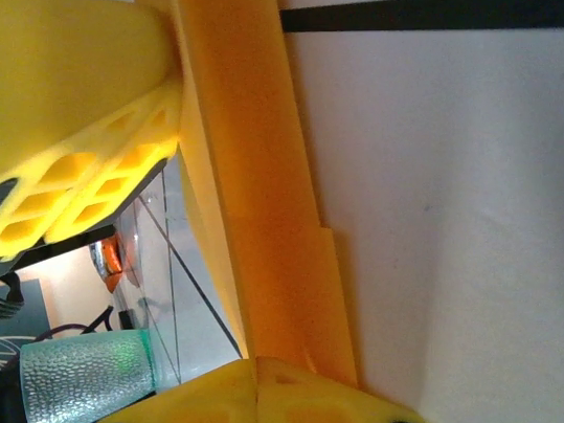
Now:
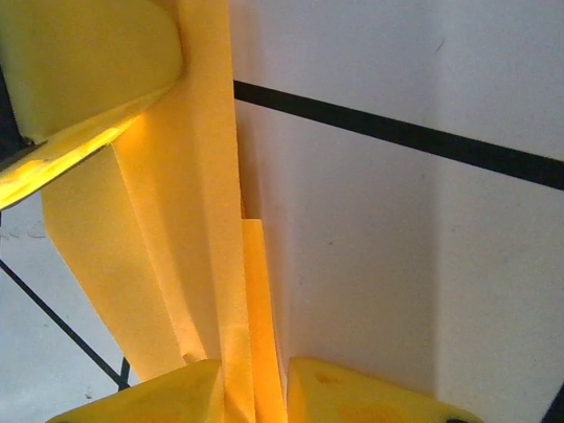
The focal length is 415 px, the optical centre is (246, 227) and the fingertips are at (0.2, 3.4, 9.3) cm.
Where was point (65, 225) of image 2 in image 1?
[195, 214]
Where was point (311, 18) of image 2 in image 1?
out of view
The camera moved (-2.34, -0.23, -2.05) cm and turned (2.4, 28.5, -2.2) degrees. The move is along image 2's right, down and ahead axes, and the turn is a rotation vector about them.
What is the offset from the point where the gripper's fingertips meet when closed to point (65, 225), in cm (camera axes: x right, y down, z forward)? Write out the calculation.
Same point in image 1: (195, 214)
Lens distortion: small
With the camera's turn undone = (195, 214) rotated by (-2.4, -28.5, 2.2) degrees = (-50, 224)
Shift in x = -50 - 65 = -115 px
Pixels from centre = -50 - 246 = -296 px
Depth = (focal length * move right - pixels from centre * move ahead) / shift = (415 * (-2.34) - (-296) * (-2.05)) / (-115) = (-971.1 - 606.8) / (-115) = -1577.9 / (-115) = 13.7 cm
Right of the camera = (x - centre x) * depth / focal length = (65 - 246) * 13.7 / 415 = -6.0 cm
Down from the camera = (y - centre y) * depth / focal length = (225 - 227) * 13.7 / 415 = -0.1 cm
Offset = (right, down, depth) - fingertips = (-6.0, -0.1, 13.7) - (0.2, 3.4, 9.3) = (-6.2, -3.5, 4.4) cm
Between the fingers? no
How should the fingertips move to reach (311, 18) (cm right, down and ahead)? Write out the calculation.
Same point in image 1: out of view, so can't triangulate
Depth by eye ~ 8.1 cm
Right of the camera = (x - centre x) * depth / focal length = (311 - 246) * 8.1 / 415 = 1.3 cm
Down from the camera = (y - centre y) * depth / focal length = (18 - 227) * 8.1 / 415 = -4.1 cm
Offset = (right, down, depth) - fingertips = (1.3, -4.1, 8.1) - (0.2, 3.4, 9.3) = (1.1, -7.5, -1.2) cm
Between the fingers? no
